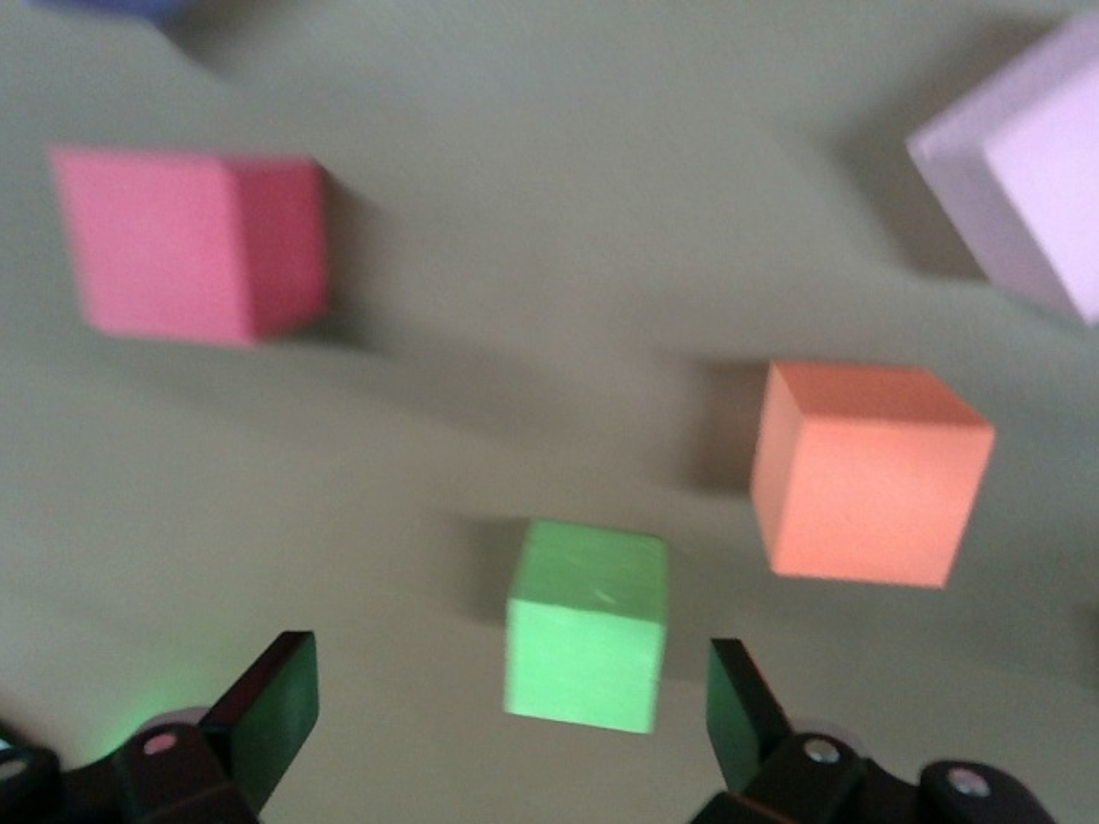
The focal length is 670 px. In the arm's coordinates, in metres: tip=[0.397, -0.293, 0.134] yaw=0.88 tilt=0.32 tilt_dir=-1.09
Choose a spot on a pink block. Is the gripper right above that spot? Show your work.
Pink block: at (196, 248)
Spot straight below the gripper: (570, 442)
Gap right in the image: about -0.115 m
Gap up in the image: about 0.093 m
Image right, in the arm's axes = (cos(yaw), sin(yaw)) = (cos(0.88), sin(0.88)) = (0.637, 0.771)
Image up, in the arm's axes = (-sin(yaw), cos(yaw)) = (-0.771, 0.637)
Move = gap right * image right + gap up * image up = -0.115 * (0.637, 0.771) + 0.093 * (-0.771, 0.637) = (-0.145, -0.029) m
New position = tip + move = (0.397, -0.293) + (-0.145, -0.029) = (0.252, -0.322) m
Length of the move = sqrt((-0.145)^2 + (-0.029)^2) = 0.148 m
Lined up (within 0.02 m)? 0.148 >= 0.02, so no
